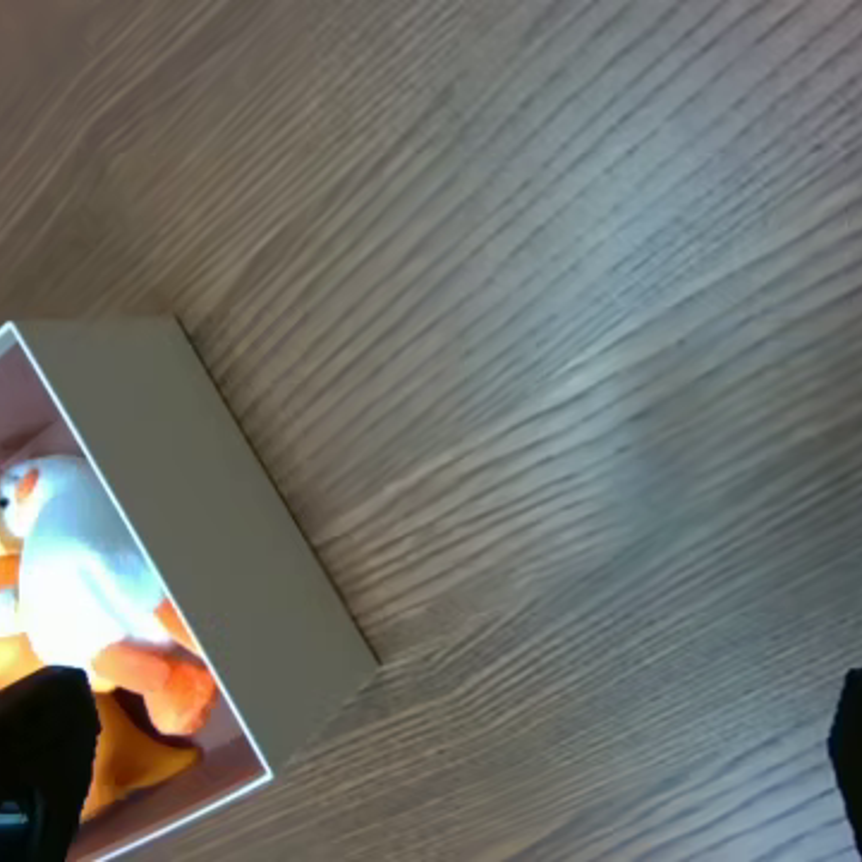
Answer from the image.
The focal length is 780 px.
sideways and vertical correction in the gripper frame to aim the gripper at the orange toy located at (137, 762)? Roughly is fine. Left by 6 in / down by 9 in
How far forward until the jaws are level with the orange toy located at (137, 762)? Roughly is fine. 8 in
